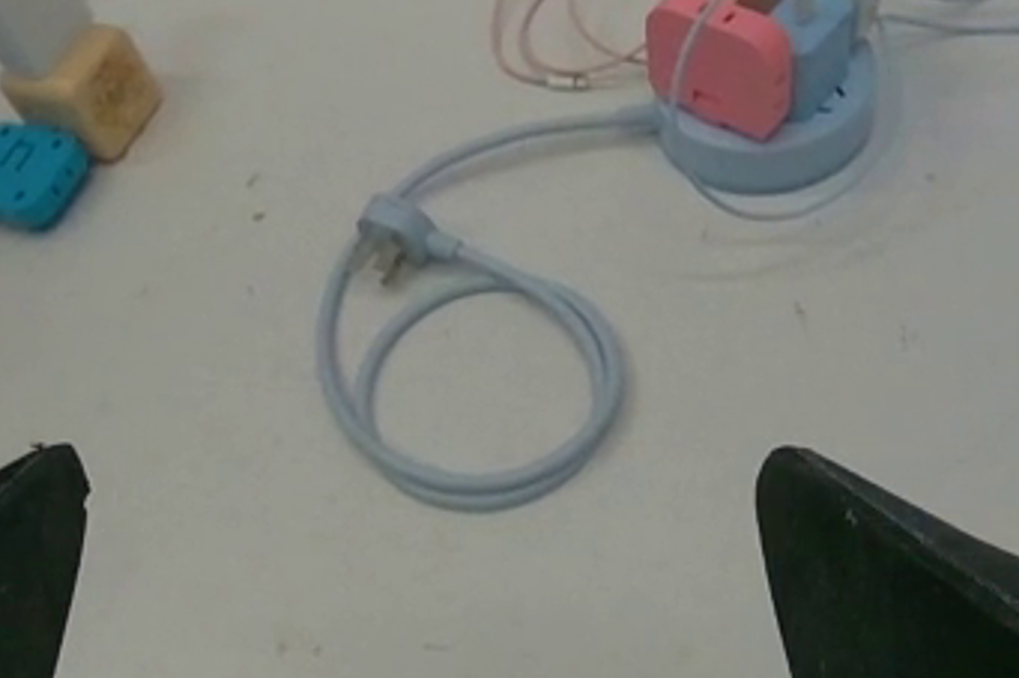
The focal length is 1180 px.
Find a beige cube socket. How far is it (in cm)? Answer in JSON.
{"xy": [97, 94], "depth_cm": 62.9}
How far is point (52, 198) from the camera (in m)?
0.626
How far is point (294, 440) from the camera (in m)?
0.521
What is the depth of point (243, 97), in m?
0.662
